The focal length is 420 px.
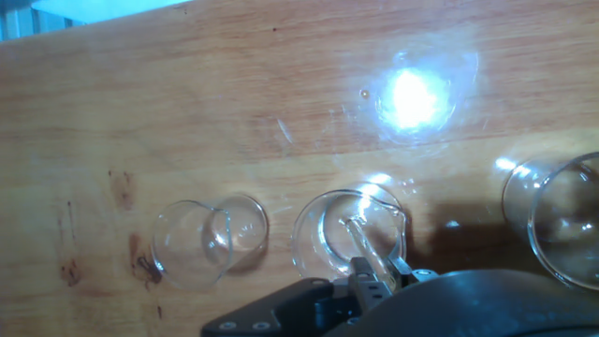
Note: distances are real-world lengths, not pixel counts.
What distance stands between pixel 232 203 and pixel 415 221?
0.585ft

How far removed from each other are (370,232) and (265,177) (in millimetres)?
116

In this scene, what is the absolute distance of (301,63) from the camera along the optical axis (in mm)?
399

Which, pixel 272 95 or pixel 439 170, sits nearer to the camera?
pixel 439 170

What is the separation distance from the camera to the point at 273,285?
0.42m

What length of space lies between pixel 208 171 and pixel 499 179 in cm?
27.3

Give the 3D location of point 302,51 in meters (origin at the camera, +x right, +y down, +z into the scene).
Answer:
(-0.003, -0.112, 0.398)

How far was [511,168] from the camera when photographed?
1.172 feet

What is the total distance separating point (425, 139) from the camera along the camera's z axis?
374 millimetres

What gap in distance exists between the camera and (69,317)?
0.49 m

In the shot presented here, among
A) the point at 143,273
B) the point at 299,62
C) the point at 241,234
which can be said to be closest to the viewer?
the point at 299,62

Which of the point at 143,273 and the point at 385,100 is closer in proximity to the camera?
the point at 385,100

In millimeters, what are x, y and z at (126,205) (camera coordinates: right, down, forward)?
(-193, 38, 459)

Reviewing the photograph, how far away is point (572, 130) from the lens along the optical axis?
344 mm

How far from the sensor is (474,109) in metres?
0.36

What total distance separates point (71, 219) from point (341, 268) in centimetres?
31.6

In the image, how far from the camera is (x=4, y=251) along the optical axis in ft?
1.67

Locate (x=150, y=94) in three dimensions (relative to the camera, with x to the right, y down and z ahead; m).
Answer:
(-0.162, -0.080, 0.444)

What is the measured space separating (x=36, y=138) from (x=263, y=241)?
29.5 cm

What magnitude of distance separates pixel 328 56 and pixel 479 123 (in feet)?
0.48

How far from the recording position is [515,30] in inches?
13.80

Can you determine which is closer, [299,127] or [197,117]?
[299,127]

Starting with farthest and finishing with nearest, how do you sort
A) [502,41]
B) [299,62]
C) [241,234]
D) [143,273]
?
1. [143,273]
2. [241,234]
3. [299,62]
4. [502,41]
